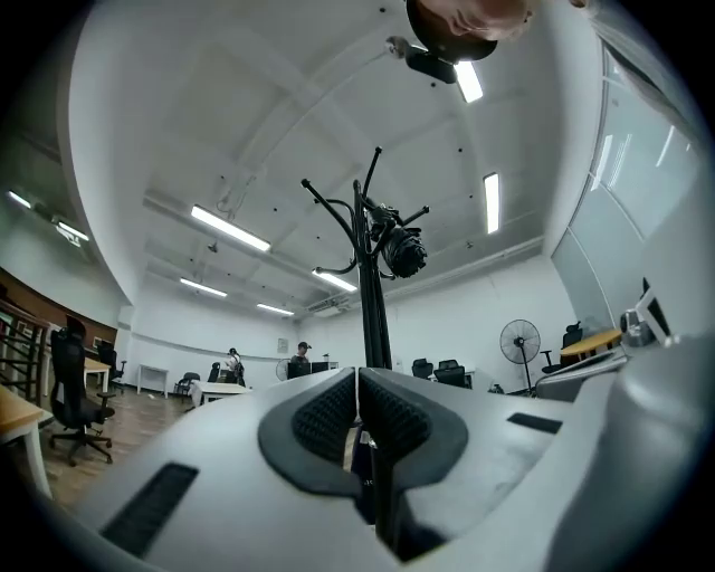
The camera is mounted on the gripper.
<question>Is the camera closer to the point at (467, 324) than to the point at (377, 249)?
1. No 2. Yes</question>
<answer>1. No</answer>
<question>Is the camera closer to the rack located at (371, 313) than to the point at (437, 296)?
1. No 2. Yes</question>
<answer>2. Yes</answer>
<question>Is the camera closer to the point at (501, 209) than to the point at (316, 261)?
1. No 2. Yes</question>
<answer>2. Yes</answer>
<question>Is the camera closer to the point at (358, 315) than to the point at (455, 218)?
1. Yes 2. No</question>
<answer>2. No</answer>
<question>Next, the distance between the rack located at (371, 313) and the point at (358, 315).
1. 3.4 m 2. 5.1 m</question>
<answer>2. 5.1 m</answer>
